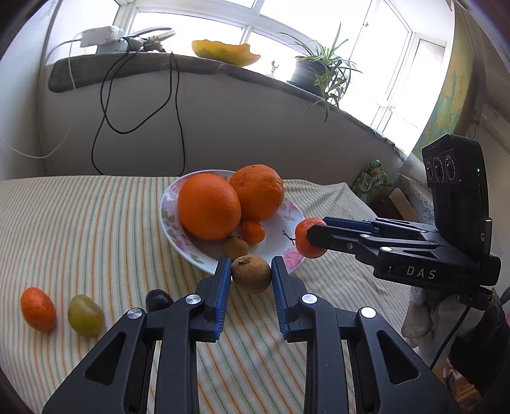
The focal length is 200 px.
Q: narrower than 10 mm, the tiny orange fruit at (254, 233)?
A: No
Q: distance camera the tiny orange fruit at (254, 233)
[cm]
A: 21.9
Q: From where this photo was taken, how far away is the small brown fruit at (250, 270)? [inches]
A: 4.5
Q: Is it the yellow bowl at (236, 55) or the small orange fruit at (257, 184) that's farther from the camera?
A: yellow bowl
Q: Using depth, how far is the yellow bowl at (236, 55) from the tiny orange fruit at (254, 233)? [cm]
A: 41.9
